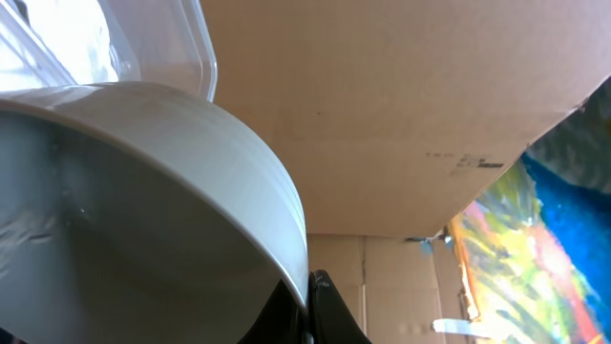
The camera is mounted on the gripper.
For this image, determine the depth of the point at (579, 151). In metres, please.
The depth is 1.288 metres.

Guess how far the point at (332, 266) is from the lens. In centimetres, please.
Roughly 128.1 centimetres.

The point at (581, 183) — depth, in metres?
I'd estimate 1.294 metres.

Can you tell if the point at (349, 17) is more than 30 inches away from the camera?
no

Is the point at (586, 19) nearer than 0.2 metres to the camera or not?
no

